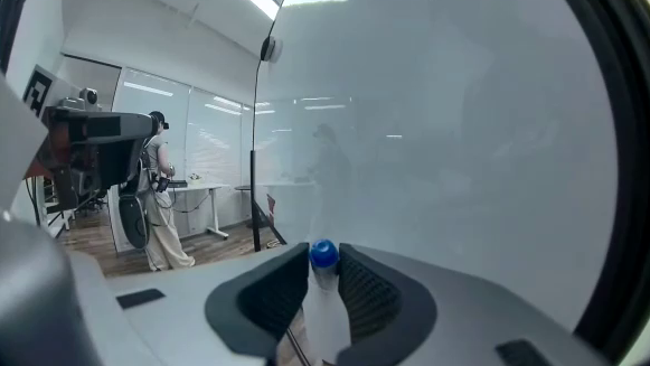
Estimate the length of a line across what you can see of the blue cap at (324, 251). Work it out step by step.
Physical span ~ 1.8 cm
Opposite edges: (324, 238), (324, 268)
Span in pixels = 268 - 238 = 30 px
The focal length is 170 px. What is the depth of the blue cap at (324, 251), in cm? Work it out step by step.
Distance from the camera = focal length * physical span / span in pixels = 170 * 1.8 / 30 = 10.2 cm
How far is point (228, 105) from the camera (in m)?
2.774
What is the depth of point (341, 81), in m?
0.202
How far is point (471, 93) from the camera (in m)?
0.078
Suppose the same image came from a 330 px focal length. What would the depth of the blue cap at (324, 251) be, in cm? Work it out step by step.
Distance from the camera = focal length * physical span / span in pixels = 330 * 1.8 / 30 = 19.8 cm
